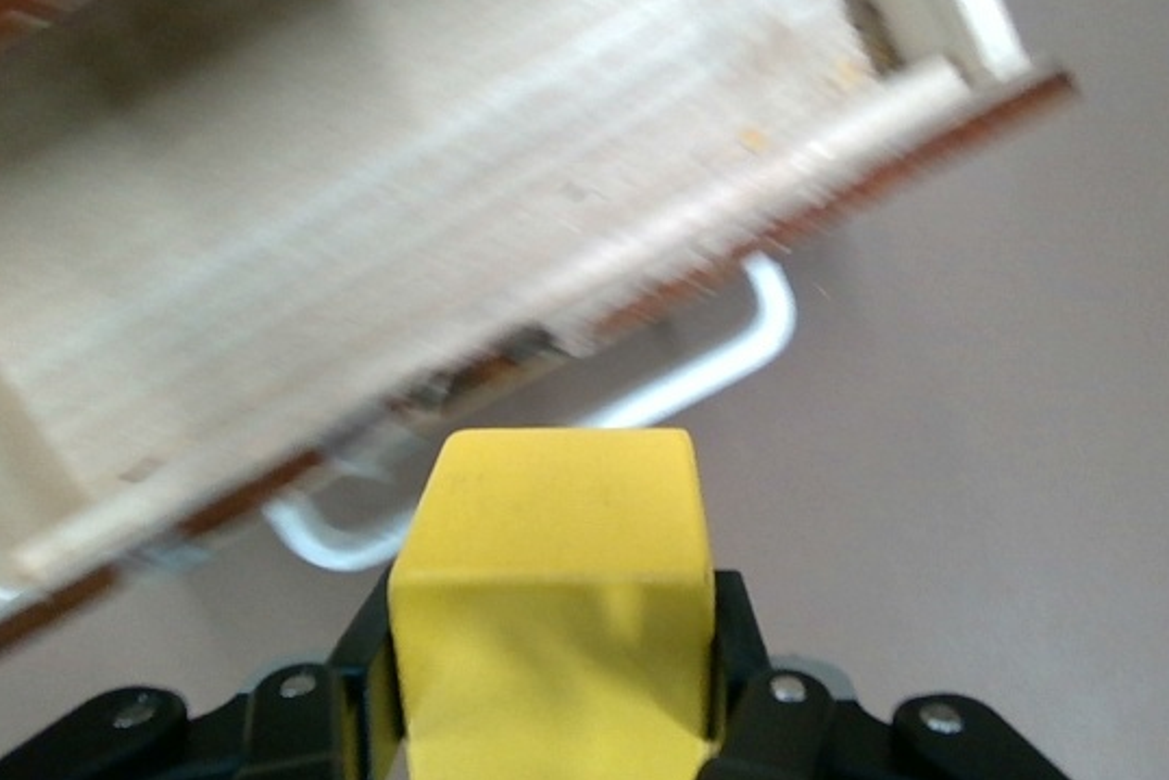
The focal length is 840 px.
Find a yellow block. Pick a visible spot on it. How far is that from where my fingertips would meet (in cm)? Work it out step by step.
Where the fingertips would meet: at (569, 615), depth ≈ 16.4 cm
Yellow block: at (555, 589), depth ≈ 12.6 cm
Ahead = object depth - fingertip depth = 12.6 - 16.4 = -3.8 cm
Right of the fingertips ≈ 0.0 cm
Down from the fingertips ≈ -1.8 cm
Total distance = √(ahead² + right² + down²) = √((-3.8)² + 0.0² + (-1.8)²) = 4.2 cm
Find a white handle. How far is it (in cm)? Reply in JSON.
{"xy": [322, 544], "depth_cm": 39.3}
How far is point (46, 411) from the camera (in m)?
0.27
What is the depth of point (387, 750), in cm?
13.6
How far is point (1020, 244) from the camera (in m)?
0.40
